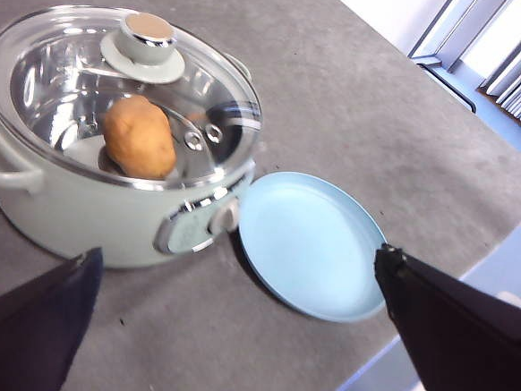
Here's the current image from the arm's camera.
<question>Where in the image do you see an orange-brown potato, and how far from the camera (in cm)?</question>
<answer>column 138, row 136, 36.9 cm</answer>
<question>Does this frame include the light-blue plate? (yes/no)</question>
<answer>yes</answer>
